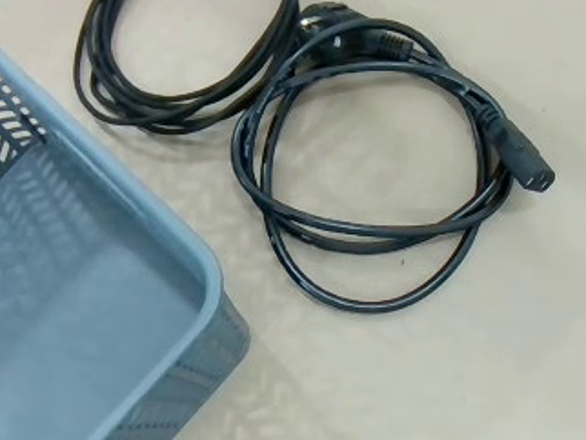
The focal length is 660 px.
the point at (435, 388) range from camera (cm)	34
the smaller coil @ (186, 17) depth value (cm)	43
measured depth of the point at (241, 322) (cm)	33
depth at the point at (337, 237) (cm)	37
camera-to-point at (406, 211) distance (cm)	37
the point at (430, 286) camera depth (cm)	35
